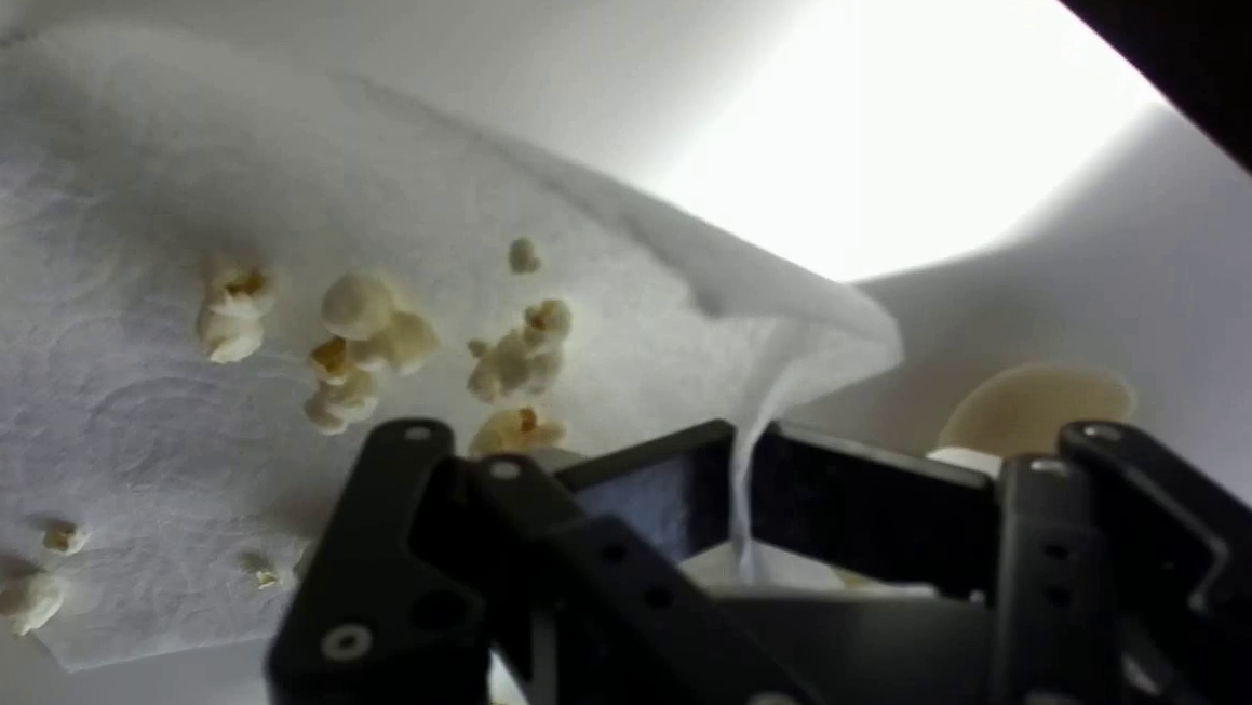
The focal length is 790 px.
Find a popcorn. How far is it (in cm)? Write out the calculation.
Position in the image: (28, 600)
Edge pixels: (9, 618), (58, 579)
Size in the image = √((58 - 9)² + (618 - 579)²) = 63 px
Actual size ≈ 1.8 cm
Depth = focal length · actual size / size in the image = 790 · 1.8 / 63 = 22.6 cm
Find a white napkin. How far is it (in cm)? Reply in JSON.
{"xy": [152, 155], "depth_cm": 16.1}
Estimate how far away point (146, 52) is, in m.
0.153
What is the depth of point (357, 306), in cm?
17.7
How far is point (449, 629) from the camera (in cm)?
9.0
